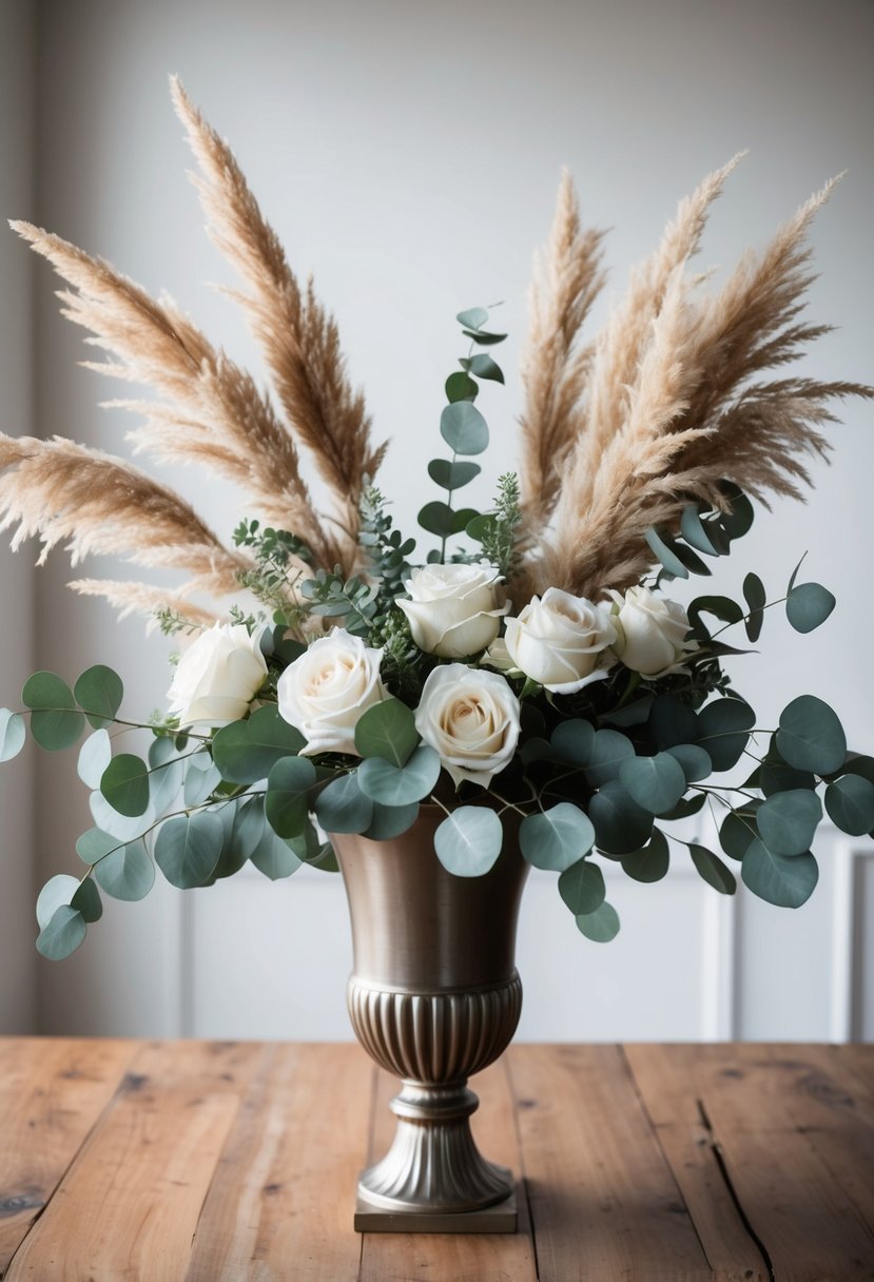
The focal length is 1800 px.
How wide is the white rose at pixel (331, 692), for grasping purposes (inches)? Tell me briefly.

Approximately 3.0 in.

Can you estimate how wide the metal vase at pixel (431, 1021) actually is (inches)? Answer in a sentence.

It measures about 4.1 in.

What is the depth value of the beige pampas plume at pixel (286, 327) (inches)? Tell me briefly.

Estimated at 48.4 in.

Based on this photo, what's the distance between the beige pampas plume at pixel (286, 327) and the metal vase at pixel (431, 1021) (inches)? Tell me briefly.

18.7 in

Estimate the distance from the camera to the square vase foot. In inches, please. Answer in a sentence.

The square vase foot sits about 46.3 in away.

